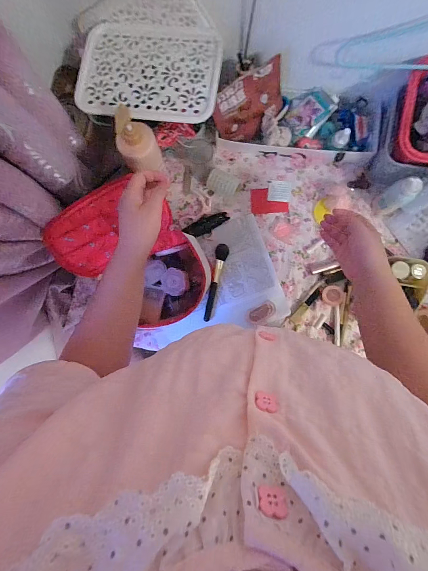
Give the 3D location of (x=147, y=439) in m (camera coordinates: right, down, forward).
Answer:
(-0.042, 0.098, 0.180)

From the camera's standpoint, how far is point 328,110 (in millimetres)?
554

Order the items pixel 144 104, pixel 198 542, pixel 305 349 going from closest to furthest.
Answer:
1. pixel 198 542
2. pixel 305 349
3. pixel 144 104

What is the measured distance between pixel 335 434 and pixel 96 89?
58.4 cm

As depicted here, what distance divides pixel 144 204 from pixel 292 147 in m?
0.420

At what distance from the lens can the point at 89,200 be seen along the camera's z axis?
455 millimetres

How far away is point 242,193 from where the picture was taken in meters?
0.627

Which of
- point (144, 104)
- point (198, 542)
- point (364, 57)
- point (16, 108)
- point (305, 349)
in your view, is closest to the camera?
point (198, 542)

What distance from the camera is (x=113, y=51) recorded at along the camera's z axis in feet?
1.580

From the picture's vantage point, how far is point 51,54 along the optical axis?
0.564 m

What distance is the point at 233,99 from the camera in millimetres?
532

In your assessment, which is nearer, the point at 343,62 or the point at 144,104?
the point at 144,104

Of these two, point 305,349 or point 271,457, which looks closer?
point 271,457

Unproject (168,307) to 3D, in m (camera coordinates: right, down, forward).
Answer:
(-0.089, 0.042, 0.547)

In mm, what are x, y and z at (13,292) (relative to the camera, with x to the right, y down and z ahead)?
(-357, 12, 503)

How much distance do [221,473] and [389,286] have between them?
0.328 meters

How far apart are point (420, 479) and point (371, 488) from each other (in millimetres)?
31

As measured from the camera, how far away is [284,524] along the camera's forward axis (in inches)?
5.49

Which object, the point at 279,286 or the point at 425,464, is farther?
the point at 279,286

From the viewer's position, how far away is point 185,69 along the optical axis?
0.468 metres

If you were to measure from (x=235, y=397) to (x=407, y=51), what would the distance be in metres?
0.687

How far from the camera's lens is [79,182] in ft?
1.762

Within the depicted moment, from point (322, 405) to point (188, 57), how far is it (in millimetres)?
551
